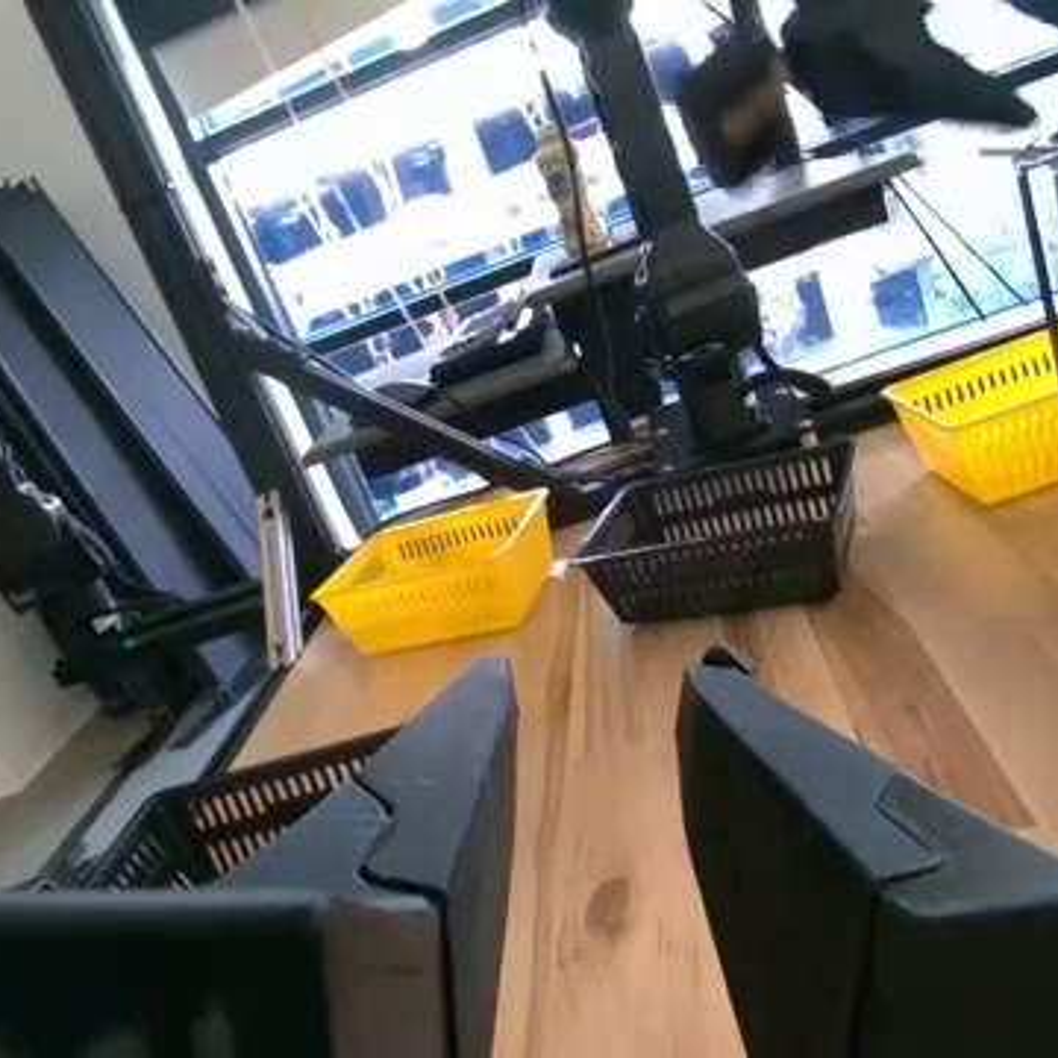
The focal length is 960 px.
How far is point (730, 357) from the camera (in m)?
0.725
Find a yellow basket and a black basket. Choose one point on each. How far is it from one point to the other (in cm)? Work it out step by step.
Yellow basket: at (439, 583), depth ~ 62.5 cm
Black basket: at (718, 542), depth ~ 51.8 cm
Gap across the image ~ 16.1 cm
Depth gap = 62.5 - 51.8 = 10.7 cm
Distance = sqrt(gap across the image**2 + depth gap**2) = sqrt(16.1**2 + 10.7**2) = 19.3 cm
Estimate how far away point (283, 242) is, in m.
3.341
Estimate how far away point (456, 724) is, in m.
0.085
